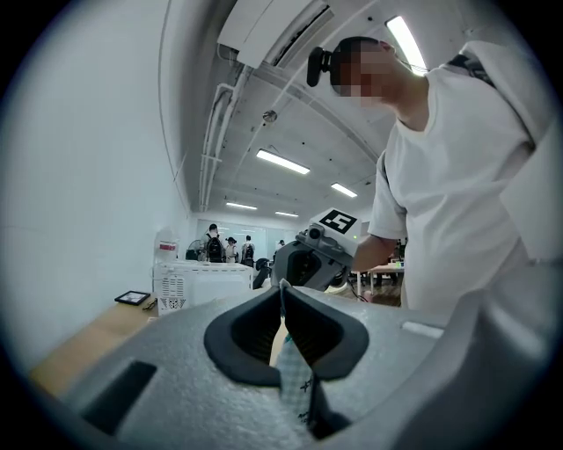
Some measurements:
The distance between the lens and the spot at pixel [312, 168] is 4.0 metres.
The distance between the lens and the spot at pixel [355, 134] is 2.3 metres.
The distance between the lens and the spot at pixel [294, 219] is 6.4 metres.
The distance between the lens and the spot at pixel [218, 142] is 1.9 metres.
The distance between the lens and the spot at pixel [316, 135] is 2.8 metres.
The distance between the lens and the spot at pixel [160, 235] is 1.3 metres.
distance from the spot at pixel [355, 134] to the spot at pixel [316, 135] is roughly 0.9 metres
